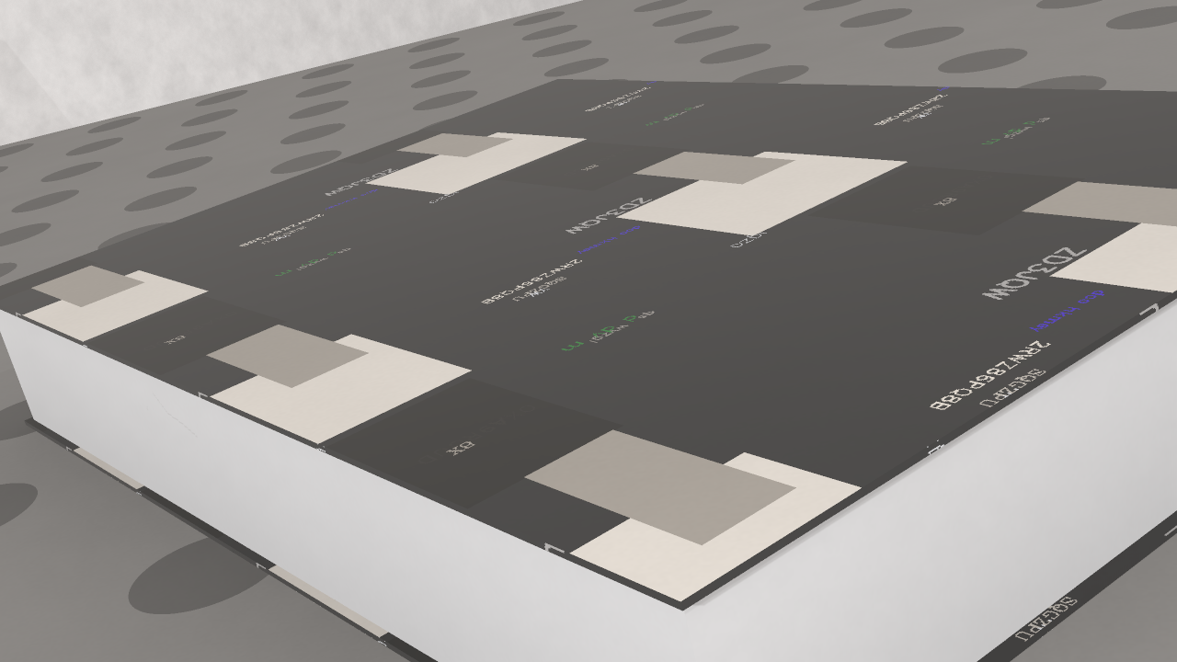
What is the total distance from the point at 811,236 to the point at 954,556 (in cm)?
7.5

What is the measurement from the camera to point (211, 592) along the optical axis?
233 millimetres

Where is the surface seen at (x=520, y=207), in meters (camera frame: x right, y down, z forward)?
(-0.012, -0.023, 0.284)

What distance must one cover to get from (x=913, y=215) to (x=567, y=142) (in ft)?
0.38

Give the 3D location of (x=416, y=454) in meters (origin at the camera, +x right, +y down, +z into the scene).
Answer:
(-0.021, 0.015, 0.186)

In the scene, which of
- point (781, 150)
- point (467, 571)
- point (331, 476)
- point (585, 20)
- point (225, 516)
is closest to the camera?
point (467, 571)

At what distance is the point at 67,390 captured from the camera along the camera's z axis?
29.5cm

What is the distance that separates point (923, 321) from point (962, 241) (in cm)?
2.8

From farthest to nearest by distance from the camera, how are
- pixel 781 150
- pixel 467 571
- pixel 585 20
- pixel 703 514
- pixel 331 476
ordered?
1. pixel 585 20
2. pixel 781 150
3. pixel 331 476
4. pixel 467 571
5. pixel 703 514

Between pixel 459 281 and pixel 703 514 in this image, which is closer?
pixel 703 514

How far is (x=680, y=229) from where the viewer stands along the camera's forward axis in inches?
9.77

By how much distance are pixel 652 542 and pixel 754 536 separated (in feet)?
0.03

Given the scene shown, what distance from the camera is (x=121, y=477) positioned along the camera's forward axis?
28.4cm

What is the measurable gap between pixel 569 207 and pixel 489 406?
0.09m

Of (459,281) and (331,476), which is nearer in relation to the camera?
(331,476)

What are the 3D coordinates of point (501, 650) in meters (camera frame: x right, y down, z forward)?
(-0.010, 0.037, 0.179)

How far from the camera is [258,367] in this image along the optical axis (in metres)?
0.23

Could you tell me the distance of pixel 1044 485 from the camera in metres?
0.17

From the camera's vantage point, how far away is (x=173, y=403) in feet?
0.80

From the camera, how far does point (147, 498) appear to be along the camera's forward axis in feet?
0.90

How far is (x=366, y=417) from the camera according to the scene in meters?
0.20

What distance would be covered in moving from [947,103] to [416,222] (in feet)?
0.33

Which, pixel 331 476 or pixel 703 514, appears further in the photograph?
pixel 331 476
